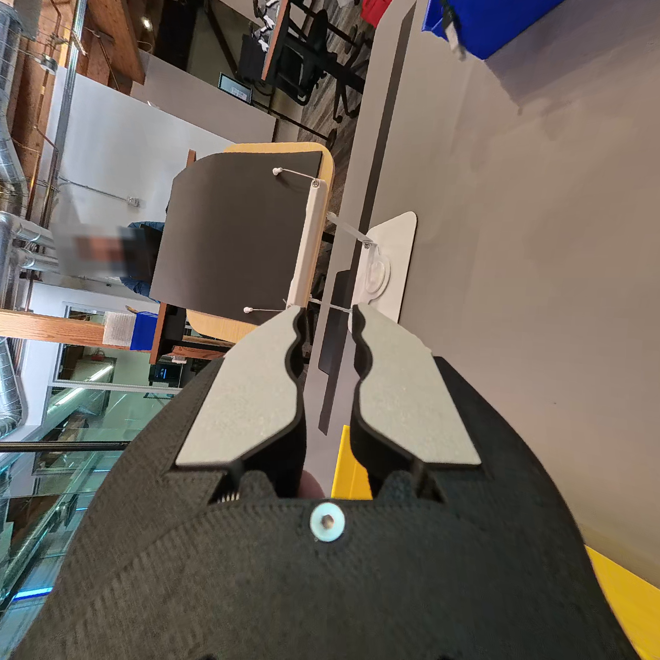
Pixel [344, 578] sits 0.04m from the camera.
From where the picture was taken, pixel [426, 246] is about 0.43m away.
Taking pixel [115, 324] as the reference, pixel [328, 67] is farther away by 0.68m.
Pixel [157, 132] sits 3.90m from the camera.
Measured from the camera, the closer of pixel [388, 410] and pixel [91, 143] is pixel [388, 410].
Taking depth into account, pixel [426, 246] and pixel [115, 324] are 1.66m apart.
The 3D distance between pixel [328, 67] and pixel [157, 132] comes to 3.07m.
